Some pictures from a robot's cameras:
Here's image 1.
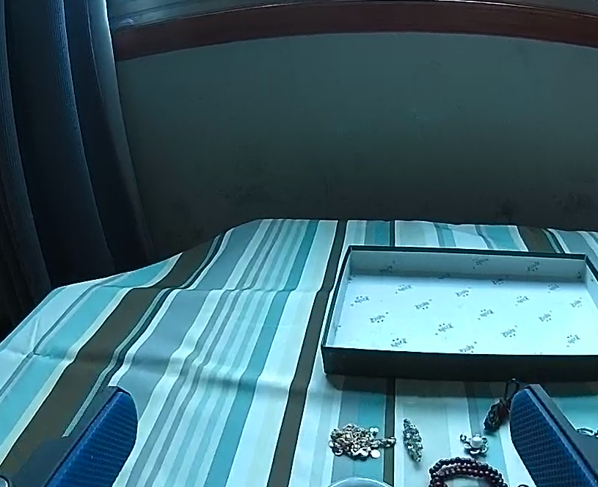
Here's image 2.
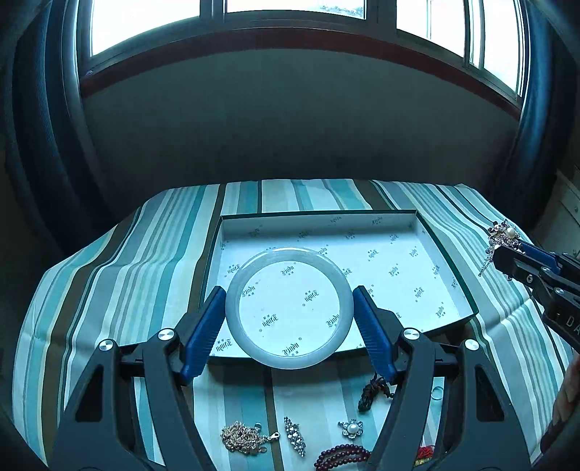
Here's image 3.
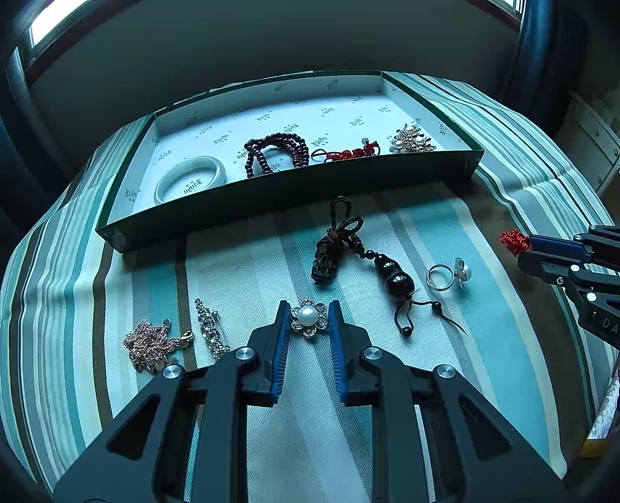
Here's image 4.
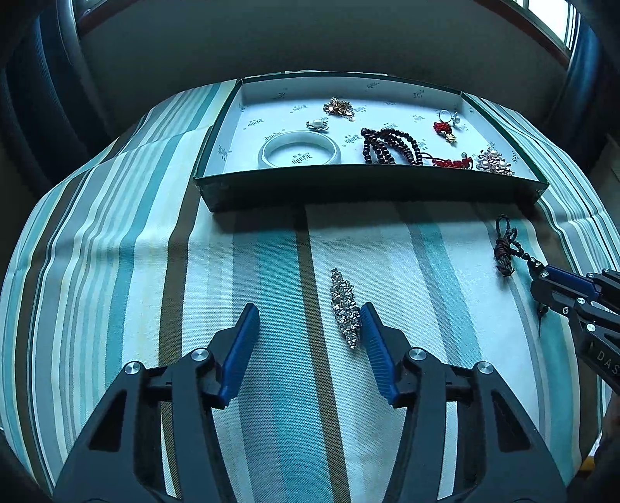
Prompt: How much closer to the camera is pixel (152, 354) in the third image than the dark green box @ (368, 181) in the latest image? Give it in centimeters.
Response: 3.9 centimeters.

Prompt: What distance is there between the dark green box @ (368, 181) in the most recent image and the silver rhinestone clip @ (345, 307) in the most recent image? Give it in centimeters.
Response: 8.2 centimeters.

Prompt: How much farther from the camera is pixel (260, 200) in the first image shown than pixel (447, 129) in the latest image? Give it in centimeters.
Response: 82.9 centimeters.

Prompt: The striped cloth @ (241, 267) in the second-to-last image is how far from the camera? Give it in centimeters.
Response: 14.6 centimeters.

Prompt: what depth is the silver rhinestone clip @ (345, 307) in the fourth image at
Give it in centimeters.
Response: 12.4 centimeters.

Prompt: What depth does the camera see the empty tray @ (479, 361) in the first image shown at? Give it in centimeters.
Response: 38.3 centimeters.

